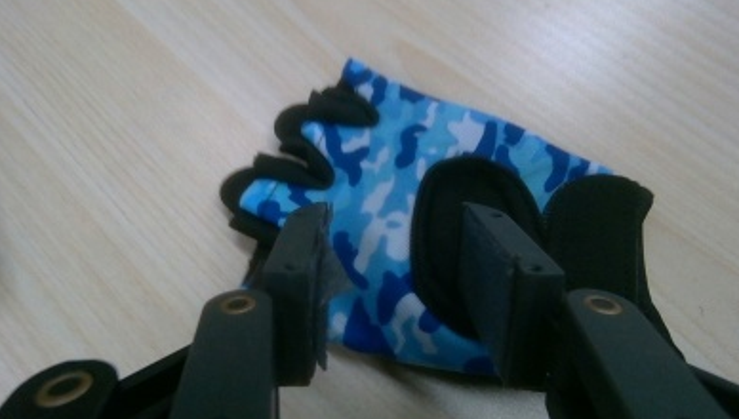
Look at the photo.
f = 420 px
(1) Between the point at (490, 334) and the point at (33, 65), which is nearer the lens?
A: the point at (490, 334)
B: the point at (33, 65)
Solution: A
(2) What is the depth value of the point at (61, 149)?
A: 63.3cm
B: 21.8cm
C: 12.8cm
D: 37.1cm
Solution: C
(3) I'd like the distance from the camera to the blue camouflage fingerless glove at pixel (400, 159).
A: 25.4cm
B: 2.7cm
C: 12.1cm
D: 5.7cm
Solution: C
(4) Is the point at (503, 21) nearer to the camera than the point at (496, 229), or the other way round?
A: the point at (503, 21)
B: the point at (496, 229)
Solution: B
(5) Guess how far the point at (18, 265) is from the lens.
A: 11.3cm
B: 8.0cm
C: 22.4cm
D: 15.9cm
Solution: A
